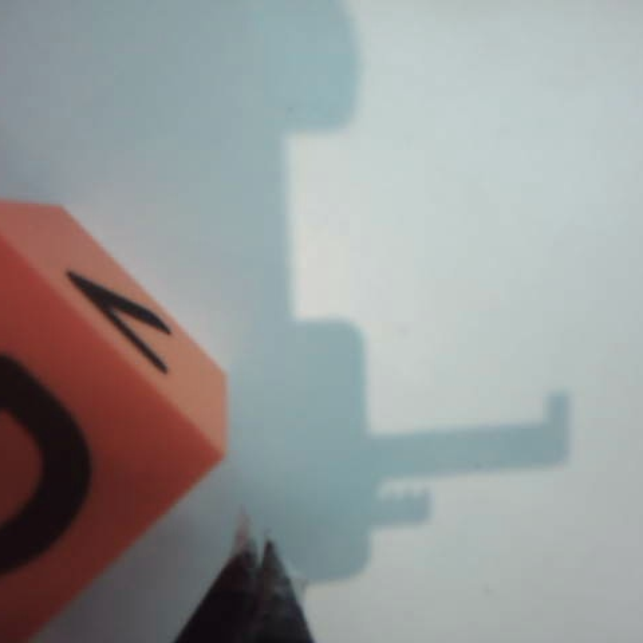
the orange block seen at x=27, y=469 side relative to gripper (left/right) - left
